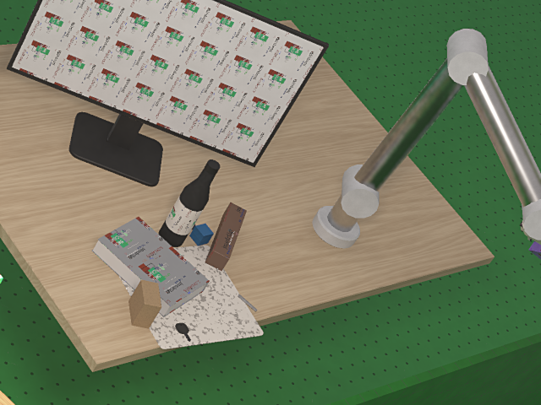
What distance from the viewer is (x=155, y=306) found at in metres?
3.268

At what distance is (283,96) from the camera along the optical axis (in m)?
3.581

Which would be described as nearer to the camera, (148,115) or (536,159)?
(148,115)

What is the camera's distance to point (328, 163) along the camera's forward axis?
405.0 centimetres

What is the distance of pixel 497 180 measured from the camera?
560.5 cm

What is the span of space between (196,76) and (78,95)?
0.900ft

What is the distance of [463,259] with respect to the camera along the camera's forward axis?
401.5cm

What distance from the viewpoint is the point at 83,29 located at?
3482 mm

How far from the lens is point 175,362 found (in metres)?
4.217

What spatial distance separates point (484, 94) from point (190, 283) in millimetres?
762

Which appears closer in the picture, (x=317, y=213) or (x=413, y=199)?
(x=317, y=213)

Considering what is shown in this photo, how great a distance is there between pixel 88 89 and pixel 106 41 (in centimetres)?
13.9

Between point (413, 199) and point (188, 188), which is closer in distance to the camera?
point (188, 188)

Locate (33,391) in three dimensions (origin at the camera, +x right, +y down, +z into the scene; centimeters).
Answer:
(-58.1, 46.3, 391.8)

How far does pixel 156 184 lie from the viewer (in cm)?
366.1

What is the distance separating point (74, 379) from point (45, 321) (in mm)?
190

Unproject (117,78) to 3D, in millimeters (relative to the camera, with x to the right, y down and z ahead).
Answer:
(-340, -278, 3560)
